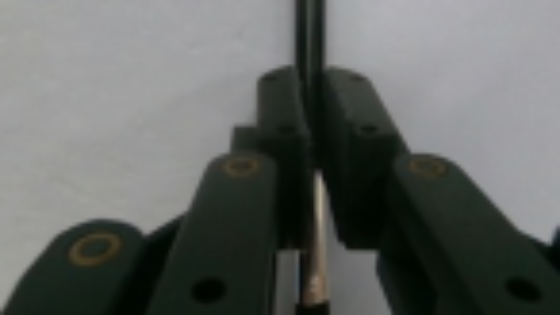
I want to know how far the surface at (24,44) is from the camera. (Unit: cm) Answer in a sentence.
It's about 10.4 cm away.
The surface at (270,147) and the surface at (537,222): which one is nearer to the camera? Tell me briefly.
Looks like the surface at (270,147).
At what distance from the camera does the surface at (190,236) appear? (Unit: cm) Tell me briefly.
Estimated at 6.3 cm.
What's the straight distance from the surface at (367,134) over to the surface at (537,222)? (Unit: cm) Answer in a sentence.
That's roughly 6.9 cm.
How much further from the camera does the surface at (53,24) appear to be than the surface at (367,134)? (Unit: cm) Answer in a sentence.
Depth difference is 2.4 cm.
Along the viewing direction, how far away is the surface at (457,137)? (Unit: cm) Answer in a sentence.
The surface at (457,137) sits about 11.2 cm away.
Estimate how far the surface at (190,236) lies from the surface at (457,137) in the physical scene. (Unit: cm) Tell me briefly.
Just about 8.0 cm.
